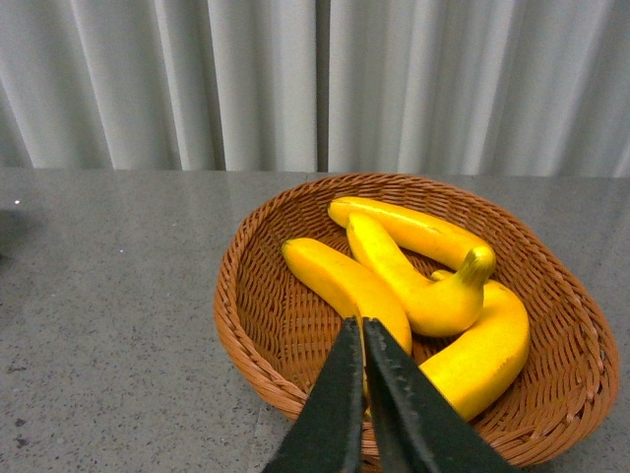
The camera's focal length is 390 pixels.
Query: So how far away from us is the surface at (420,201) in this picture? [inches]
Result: 17.0 in.
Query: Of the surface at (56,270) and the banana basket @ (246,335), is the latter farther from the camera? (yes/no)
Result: No.
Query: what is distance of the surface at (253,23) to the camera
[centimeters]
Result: 56.2 cm.
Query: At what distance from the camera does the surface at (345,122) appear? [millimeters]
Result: 612 mm.
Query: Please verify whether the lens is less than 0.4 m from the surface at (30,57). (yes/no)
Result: No.
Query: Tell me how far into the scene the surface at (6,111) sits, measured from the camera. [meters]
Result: 0.638 m.
